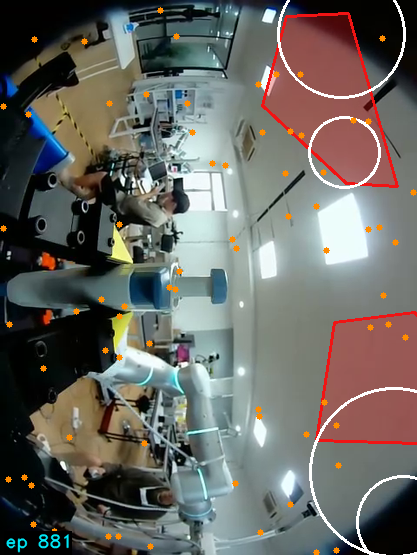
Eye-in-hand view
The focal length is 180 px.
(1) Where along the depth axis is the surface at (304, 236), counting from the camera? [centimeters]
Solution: 195 centimetres.
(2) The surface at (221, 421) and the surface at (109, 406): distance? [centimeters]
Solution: 519 centimetres.
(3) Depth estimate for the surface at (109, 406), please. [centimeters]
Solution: 194 centimetres.
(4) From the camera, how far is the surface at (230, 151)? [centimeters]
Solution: 426 centimetres.
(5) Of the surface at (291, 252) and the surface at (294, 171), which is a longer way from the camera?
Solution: The surface at (291, 252).
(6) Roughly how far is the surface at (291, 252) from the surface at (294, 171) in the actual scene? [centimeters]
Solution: 114 centimetres.
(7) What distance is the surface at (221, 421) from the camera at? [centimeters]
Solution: 538 centimetres.
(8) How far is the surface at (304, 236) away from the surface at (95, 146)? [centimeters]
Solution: 299 centimetres.
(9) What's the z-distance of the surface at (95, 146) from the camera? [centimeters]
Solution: 162 centimetres.
